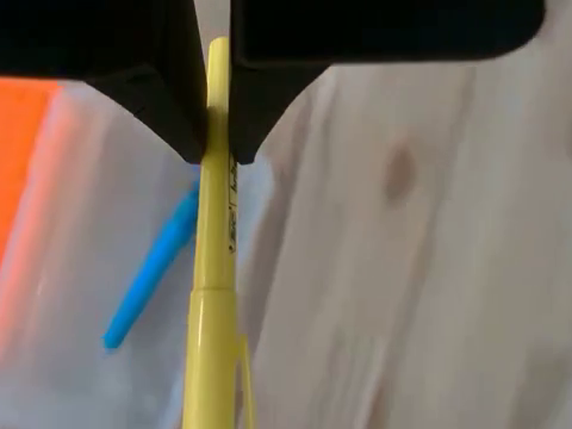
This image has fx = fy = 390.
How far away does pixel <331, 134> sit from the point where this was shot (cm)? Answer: 24.9
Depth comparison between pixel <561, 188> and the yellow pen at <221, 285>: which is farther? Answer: pixel <561, 188>
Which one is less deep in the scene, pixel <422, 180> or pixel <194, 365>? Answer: pixel <194, 365>
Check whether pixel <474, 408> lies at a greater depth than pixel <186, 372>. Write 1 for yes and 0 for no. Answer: 1
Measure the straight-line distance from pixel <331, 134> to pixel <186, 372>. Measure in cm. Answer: 19.4
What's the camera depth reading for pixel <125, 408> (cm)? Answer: 26.9
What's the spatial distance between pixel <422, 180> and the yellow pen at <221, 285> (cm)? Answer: 19.9
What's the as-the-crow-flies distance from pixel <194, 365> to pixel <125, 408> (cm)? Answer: 23.7
